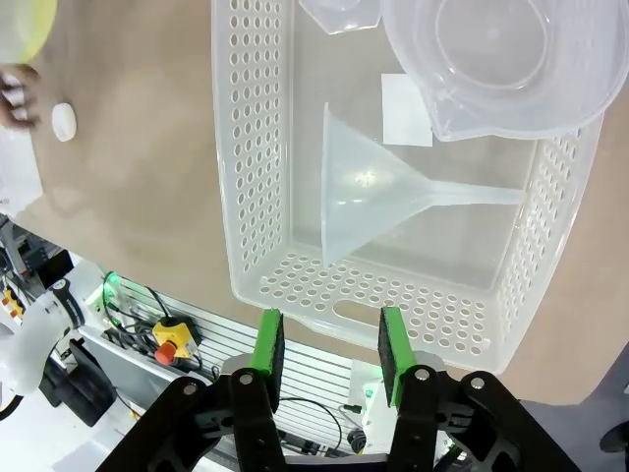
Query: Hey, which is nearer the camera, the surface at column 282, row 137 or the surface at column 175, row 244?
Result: Of the surface at column 282, row 137 and the surface at column 175, row 244, nearest the camera position is the surface at column 282, row 137.
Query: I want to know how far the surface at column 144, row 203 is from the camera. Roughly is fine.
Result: Judging by eye, the surface at column 144, row 203 is 391 millimetres from the camera.
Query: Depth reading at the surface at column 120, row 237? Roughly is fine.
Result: The camera's distance to the surface at column 120, row 237 comes out to 449 millimetres.
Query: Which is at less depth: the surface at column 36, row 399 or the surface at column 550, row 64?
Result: The surface at column 36, row 399 and the surface at column 550, row 64 differ in depth, and the closer of them is the surface at column 550, row 64.
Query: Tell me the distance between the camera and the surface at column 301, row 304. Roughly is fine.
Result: From the viewpoint of this photo, the surface at column 301, row 304 is 270 millimetres away.
